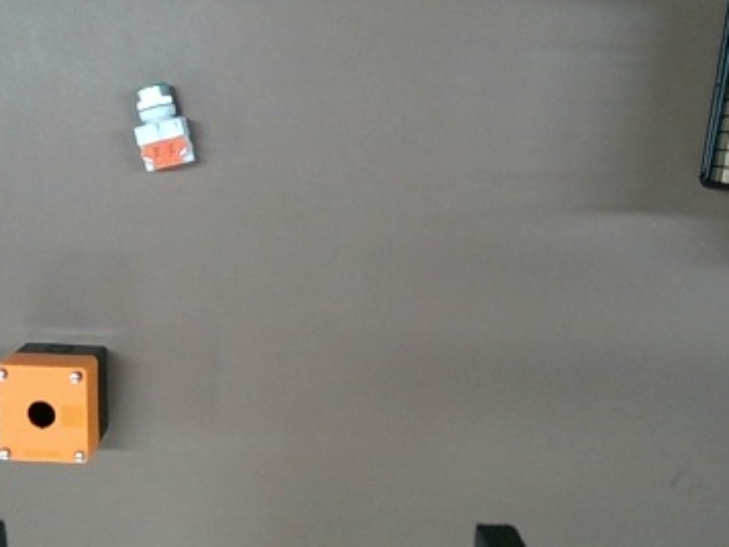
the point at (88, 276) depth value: 62.8 cm
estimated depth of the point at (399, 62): 61.5 cm
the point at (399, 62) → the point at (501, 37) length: 8.0 cm
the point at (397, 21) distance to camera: 61.0 cm
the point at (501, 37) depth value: 61.8 cm
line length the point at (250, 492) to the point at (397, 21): 40.5 cm
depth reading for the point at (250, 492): 67.1 cm
